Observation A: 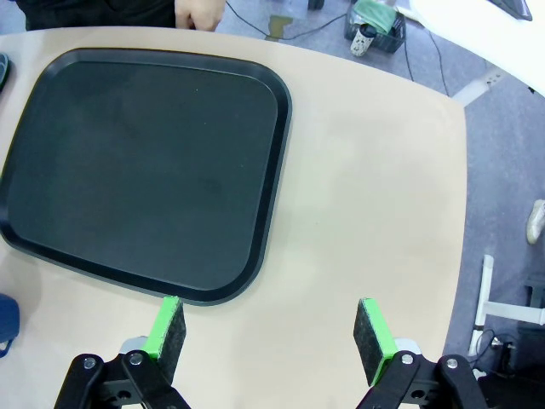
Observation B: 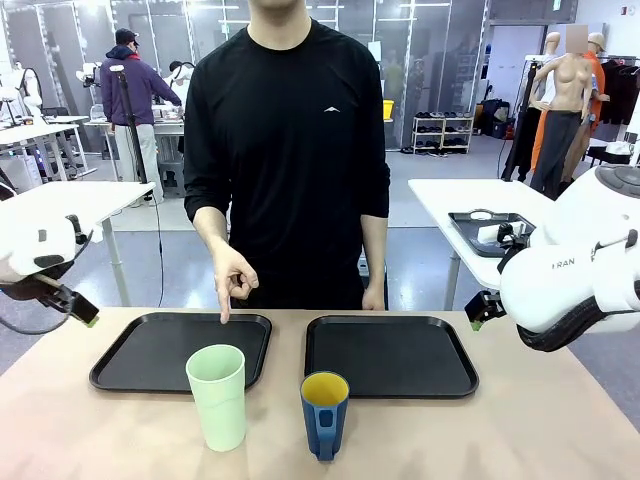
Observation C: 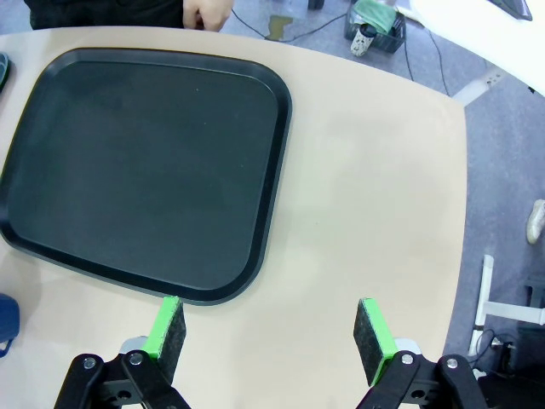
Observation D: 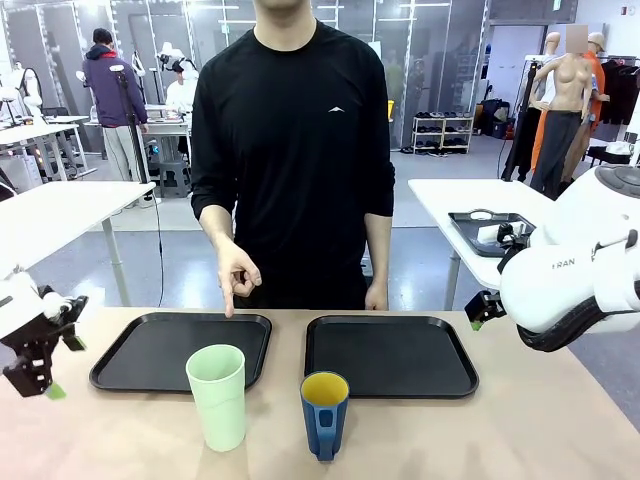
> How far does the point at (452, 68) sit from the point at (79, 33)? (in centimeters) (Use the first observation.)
Just about 175.8 cm.
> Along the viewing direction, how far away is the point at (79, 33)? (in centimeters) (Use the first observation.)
About 32.7 cm.
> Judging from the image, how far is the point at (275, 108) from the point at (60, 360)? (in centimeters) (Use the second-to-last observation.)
Straight line: 38.9 cm.
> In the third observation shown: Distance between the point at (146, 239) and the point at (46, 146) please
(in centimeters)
18.5 cm or so.
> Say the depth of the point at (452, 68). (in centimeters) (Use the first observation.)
Roughly 138.9 cm.
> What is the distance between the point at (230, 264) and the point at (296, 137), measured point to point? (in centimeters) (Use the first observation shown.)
About 15.3 cm apart.
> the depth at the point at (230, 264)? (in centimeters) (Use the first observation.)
Roughly 30.1 cm.
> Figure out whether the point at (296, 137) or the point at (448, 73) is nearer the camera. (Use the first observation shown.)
Going with the point at (296, 137).
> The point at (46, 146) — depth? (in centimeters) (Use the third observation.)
Somewhere near 30.0 cm.
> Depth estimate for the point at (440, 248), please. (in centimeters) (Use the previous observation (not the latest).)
32.9 cm or so.
